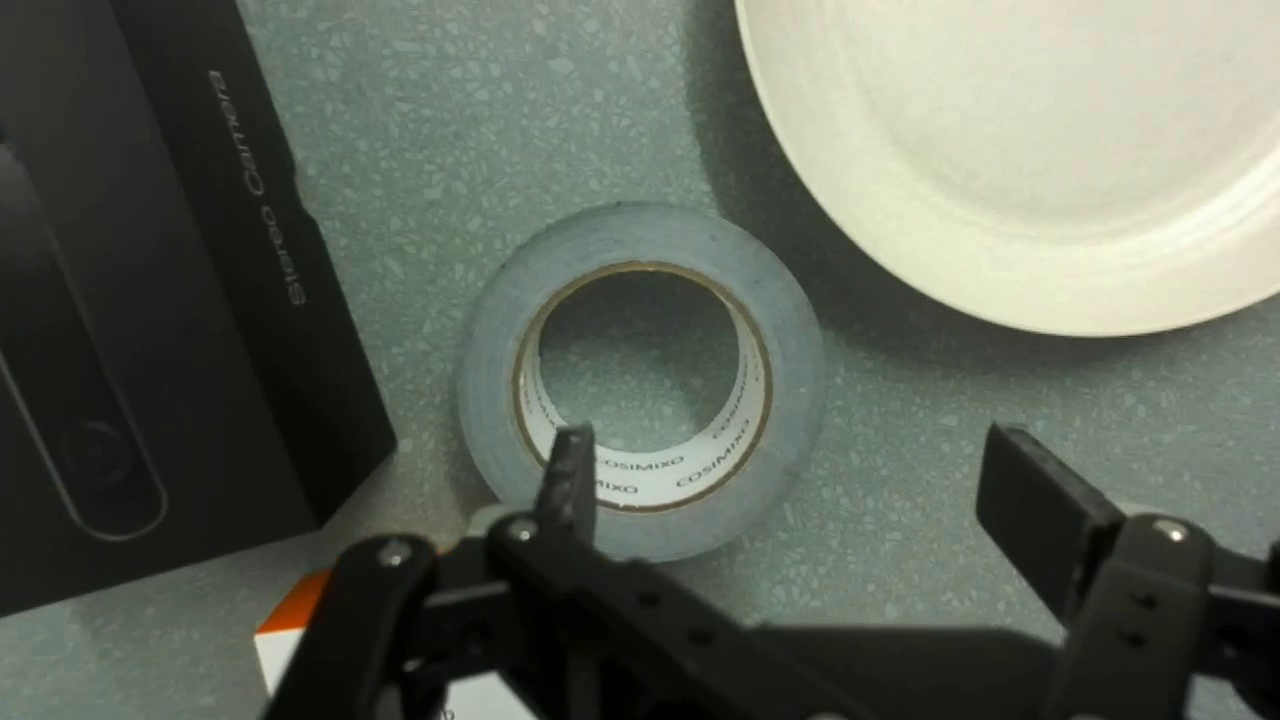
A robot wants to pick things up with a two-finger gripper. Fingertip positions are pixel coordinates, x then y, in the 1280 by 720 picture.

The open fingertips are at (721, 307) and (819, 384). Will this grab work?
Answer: No

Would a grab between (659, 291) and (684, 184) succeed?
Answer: Yes

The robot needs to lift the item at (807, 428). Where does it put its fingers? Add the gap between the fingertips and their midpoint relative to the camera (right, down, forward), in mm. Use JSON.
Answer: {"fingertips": [[707, 353], [834, 338]], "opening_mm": 45, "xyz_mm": [45, -6, 258]}

